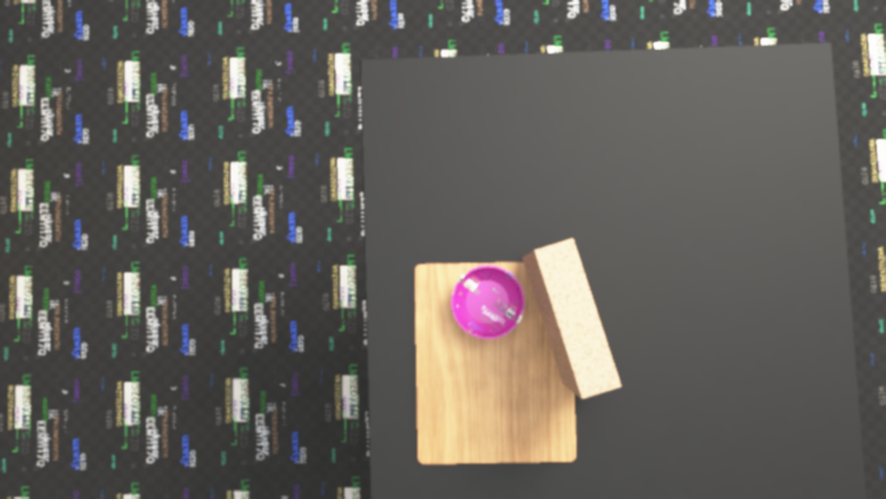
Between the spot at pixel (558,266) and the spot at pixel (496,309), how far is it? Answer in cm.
17.2 cm
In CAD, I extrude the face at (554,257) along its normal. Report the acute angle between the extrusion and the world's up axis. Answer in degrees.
0°
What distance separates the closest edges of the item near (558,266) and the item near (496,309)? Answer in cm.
1.7 cm
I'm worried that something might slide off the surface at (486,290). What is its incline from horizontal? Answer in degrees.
0°
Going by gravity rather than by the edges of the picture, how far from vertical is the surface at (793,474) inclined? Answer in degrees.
90°
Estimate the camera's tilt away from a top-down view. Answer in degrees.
4°
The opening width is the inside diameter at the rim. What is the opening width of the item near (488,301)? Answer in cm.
10.2 cm
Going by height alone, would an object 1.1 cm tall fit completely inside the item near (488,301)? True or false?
True
